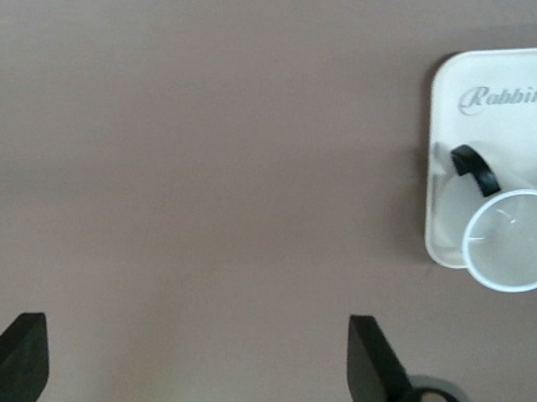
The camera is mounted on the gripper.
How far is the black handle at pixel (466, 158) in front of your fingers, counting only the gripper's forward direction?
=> about 28.5 cm
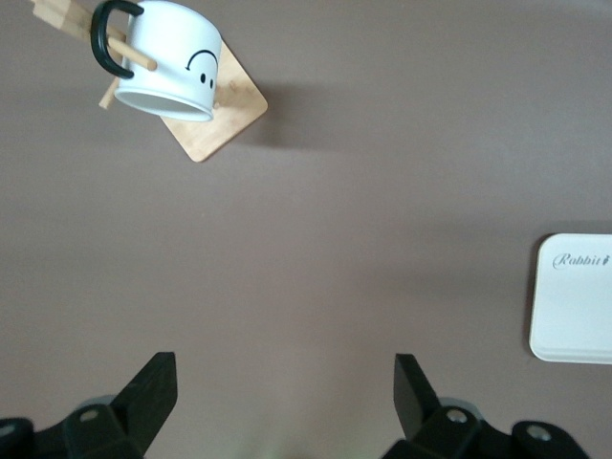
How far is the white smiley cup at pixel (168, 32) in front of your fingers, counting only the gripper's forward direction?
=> about 18.8 cm
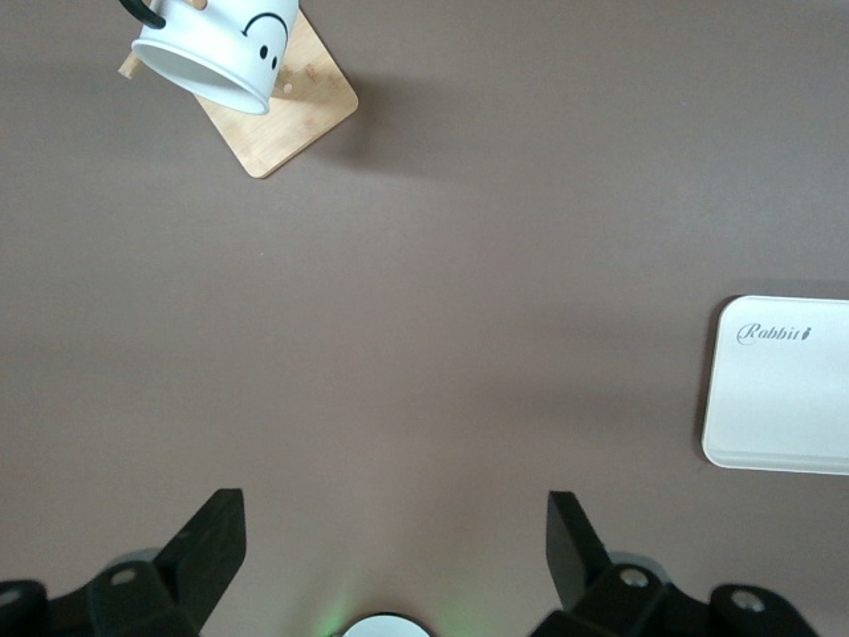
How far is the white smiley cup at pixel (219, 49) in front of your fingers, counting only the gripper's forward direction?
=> about 19.3 cm
